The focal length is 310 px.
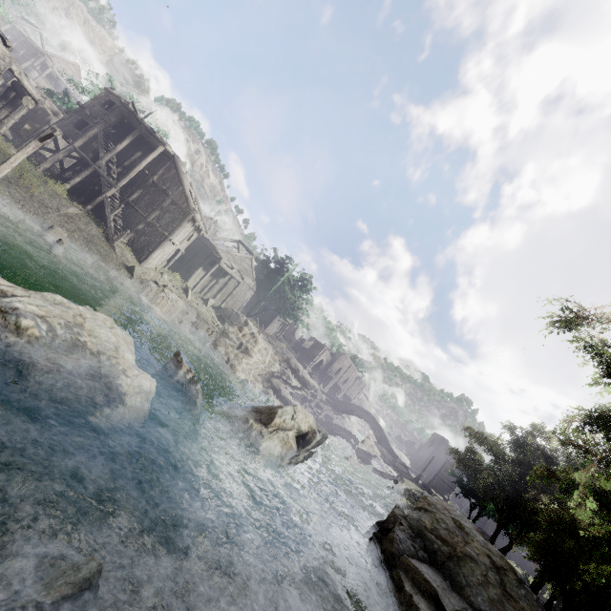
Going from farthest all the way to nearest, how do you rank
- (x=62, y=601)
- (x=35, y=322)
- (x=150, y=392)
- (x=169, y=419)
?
(x=169, y=419)
(x=150, y=392)
(x=35, y=322)
(x=62, y=601)

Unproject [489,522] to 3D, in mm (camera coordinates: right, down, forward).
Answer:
(32503, 38413, 54031)

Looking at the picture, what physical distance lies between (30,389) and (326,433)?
15932 mm

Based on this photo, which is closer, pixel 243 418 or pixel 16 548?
pixel 16 548

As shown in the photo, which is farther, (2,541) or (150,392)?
(150,392)

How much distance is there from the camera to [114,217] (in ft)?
82.7

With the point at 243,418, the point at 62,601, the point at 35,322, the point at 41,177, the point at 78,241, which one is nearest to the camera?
the point at 62,601

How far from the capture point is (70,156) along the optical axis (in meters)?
27.9

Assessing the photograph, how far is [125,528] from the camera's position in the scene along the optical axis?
6.74m

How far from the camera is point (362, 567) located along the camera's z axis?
12289 mm

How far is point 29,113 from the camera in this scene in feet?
115

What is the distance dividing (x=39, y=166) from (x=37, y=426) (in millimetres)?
25978

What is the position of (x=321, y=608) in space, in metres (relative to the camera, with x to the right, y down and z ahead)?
(0.44, 8.40, 8.47)

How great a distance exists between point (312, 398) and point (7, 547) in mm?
44945

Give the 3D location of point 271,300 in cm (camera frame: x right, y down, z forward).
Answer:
(-538, -83, 4847)

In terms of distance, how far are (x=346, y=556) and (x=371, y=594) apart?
1.82m

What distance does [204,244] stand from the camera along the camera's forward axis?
124 feet

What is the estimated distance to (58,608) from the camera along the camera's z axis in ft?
14.1

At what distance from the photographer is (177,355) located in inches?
607

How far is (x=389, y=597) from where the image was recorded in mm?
11281

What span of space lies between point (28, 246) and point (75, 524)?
15.7 meters

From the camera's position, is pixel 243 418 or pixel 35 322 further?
pixel 243 418

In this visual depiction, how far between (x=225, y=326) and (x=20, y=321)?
26.2 metres
